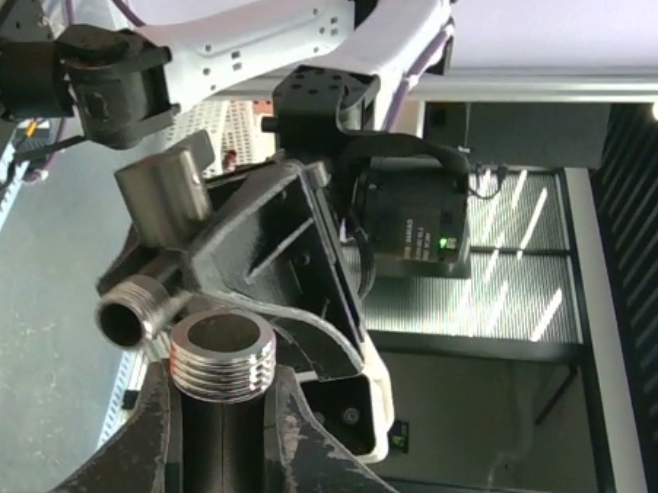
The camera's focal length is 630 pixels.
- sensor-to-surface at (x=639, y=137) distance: 442 centimetres.
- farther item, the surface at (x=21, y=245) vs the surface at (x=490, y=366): The surface at (x=490, y=366).
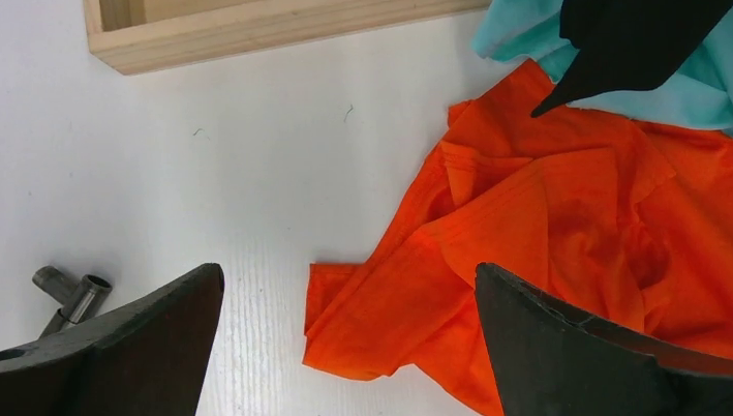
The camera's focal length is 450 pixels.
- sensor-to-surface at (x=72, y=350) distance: 7 centimetres.
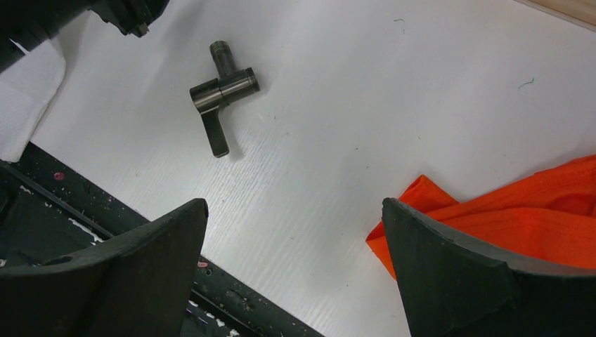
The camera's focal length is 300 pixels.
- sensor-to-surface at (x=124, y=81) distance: 33 centimetres.
